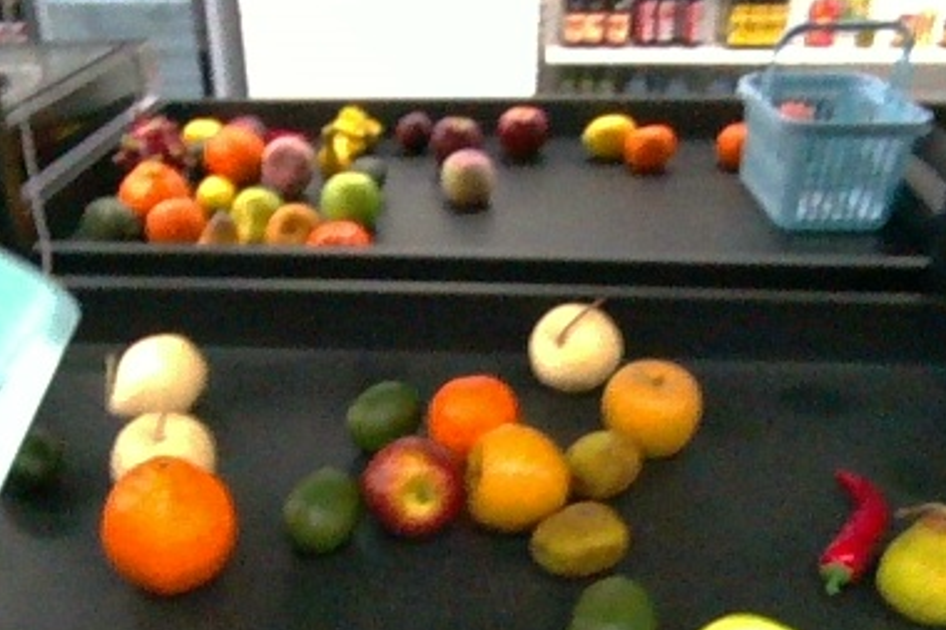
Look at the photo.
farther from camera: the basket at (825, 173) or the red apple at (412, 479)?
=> The basket is farther.
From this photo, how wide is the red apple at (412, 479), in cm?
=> Just about 8 cm.
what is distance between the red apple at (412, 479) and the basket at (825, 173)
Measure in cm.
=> Estimated: 90 cm.
